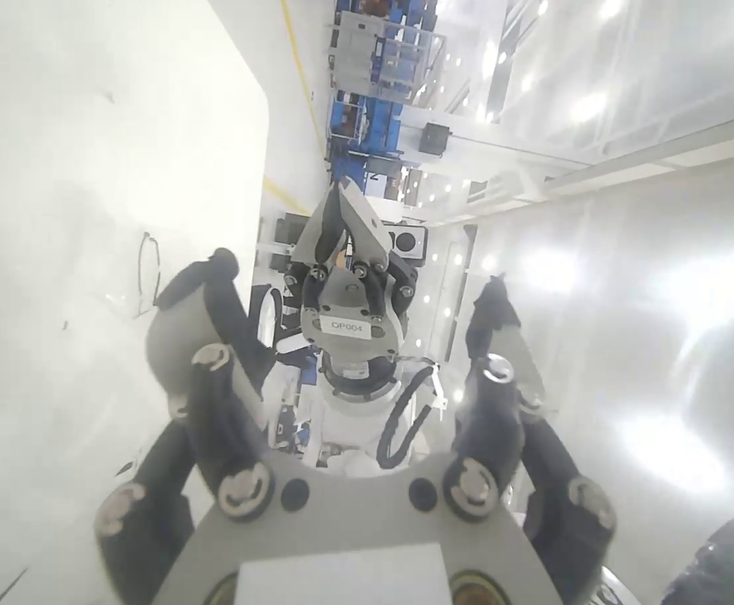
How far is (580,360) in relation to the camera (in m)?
3.56

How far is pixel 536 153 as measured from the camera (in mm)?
4138

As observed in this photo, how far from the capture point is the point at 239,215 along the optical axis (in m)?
0.55

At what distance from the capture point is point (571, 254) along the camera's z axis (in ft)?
12.90

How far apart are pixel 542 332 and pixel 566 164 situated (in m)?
2.36

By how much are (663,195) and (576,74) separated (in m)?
2.47

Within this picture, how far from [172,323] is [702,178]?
13.550 feet

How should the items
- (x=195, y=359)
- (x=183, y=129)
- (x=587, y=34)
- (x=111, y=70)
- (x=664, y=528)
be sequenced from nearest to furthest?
(x=195, y=359), (x=111, y=70), (x=183, y=129), (x=664, y=528), (x=587, y=34)

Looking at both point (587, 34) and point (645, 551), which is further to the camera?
point (587, 34)

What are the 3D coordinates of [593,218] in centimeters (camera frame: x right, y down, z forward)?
(291.0, -110.2, 375.9)

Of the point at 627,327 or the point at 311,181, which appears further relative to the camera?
the point at 311,181

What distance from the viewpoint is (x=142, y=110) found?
0.28 m

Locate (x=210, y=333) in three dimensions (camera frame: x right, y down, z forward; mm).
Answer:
(-49, 9, 94)

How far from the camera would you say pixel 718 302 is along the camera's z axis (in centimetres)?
216.6

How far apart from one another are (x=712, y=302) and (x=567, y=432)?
207.6cm

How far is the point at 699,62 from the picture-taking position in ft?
8.29

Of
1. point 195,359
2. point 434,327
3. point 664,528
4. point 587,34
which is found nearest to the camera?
point 195,359

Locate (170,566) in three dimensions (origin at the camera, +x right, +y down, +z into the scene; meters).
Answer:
(-0.044, 0.059, 0.071)

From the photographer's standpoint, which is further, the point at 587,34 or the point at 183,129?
the point at 587,34

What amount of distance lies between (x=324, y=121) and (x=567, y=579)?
5902mm

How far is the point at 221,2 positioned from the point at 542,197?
456.9 centimetres

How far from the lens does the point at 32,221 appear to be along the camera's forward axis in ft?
0.67

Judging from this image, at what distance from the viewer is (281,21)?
234.0cm
